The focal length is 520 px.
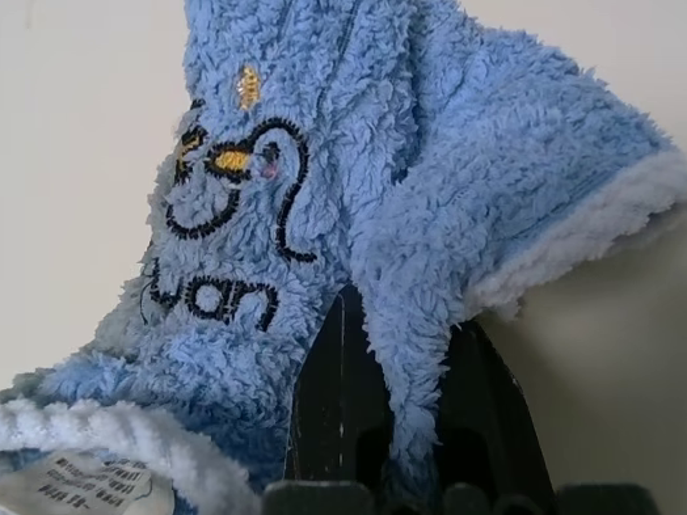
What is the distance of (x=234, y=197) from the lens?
10.7 centimetres

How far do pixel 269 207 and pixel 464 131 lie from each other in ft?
0.137

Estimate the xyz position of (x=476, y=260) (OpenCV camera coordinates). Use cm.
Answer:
(2.3, 0.0, 9.0)

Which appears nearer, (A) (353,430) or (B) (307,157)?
(A) (353,430)

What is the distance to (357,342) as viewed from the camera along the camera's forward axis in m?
0.091

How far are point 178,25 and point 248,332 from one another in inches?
4.59

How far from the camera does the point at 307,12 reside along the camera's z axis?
4.17 inches

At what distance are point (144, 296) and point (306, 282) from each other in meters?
0.035

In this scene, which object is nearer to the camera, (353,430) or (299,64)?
(353,430)

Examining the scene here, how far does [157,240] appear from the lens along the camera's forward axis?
0.113m

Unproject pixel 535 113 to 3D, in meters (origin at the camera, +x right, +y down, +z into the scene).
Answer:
(0.035, -0.026, 0.094)

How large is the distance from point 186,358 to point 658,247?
11.4 centimetres

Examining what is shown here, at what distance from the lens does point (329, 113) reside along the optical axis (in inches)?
4.21

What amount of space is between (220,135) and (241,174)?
11mm

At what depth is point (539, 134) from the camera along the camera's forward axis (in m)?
0.093

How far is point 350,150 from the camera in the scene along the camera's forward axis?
0.348 ft

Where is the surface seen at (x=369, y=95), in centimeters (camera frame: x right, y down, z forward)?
(0.5, -3.3, 10.6)

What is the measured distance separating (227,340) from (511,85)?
74mm

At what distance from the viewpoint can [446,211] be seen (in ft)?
0.302

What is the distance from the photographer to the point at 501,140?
0.309ft
